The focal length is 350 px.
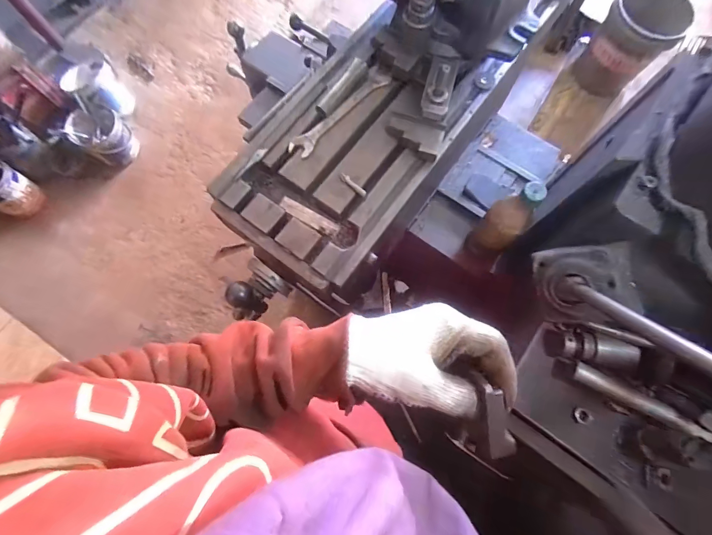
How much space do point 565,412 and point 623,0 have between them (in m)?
1.51

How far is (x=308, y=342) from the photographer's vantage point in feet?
0.94

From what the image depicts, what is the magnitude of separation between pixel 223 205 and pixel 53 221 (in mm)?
1317

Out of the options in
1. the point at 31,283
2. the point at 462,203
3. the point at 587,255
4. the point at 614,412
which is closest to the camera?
the point at 587,255

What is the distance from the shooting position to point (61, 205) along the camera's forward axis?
1.40m

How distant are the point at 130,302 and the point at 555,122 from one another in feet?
6.39

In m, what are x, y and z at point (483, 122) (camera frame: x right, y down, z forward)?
(0.268, -0.304, 0.744)

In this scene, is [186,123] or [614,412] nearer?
[614,412]

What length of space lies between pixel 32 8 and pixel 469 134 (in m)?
1.74

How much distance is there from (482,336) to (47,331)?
165.7 centimetres

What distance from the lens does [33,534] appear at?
4.30 inches

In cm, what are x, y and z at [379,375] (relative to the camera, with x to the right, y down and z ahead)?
(1.8, 8.2, 26.9)

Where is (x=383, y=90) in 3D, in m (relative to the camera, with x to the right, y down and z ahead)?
(0.042, -0.274, 0.550)

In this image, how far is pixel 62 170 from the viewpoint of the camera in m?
1.38

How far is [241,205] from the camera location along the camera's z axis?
514mm

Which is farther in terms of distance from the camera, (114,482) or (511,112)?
(511,112)

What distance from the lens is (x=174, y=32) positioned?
1.62 m

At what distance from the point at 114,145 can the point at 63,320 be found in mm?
701

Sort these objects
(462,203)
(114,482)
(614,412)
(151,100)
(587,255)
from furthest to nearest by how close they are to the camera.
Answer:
(151,100) → (462,203) → (614,412) → (587,255) → (114,482)

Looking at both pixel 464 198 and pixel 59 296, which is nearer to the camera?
pixel 464 198

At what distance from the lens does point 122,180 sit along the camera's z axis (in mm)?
1439

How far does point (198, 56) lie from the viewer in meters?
1.61

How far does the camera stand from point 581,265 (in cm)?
39.1
